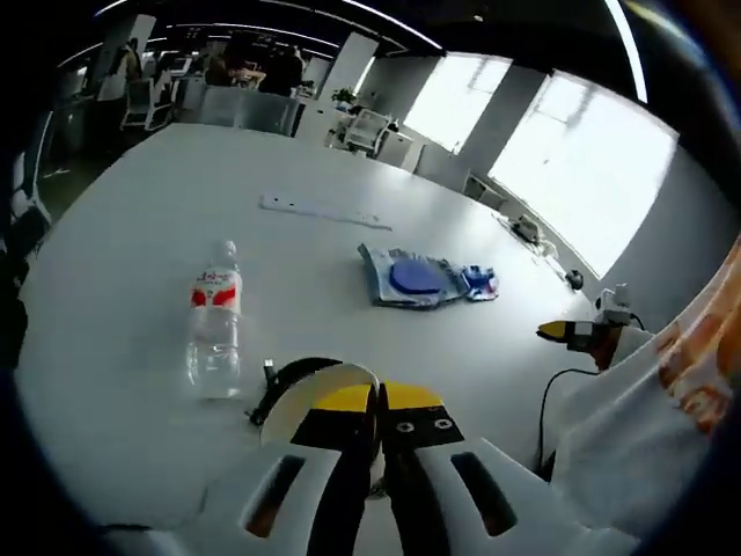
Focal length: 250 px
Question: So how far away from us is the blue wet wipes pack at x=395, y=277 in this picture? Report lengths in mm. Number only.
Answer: 397

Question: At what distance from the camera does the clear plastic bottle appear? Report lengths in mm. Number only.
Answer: 154

